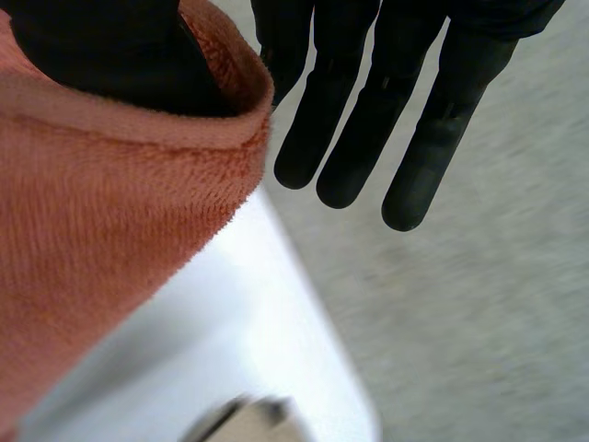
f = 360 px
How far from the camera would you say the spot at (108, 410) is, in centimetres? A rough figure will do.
Estimated at 28 centimetres.
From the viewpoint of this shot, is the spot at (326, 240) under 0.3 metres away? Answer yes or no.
no
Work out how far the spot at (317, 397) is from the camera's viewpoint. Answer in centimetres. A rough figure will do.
It's about 52 centimetres away.
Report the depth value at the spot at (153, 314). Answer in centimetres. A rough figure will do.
Maybe 35 centimetres.
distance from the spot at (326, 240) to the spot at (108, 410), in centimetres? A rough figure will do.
Estimated: 40 centimetres.
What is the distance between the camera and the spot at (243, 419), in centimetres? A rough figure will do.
The camera is 27 centimetres from the spot at (243, 419).
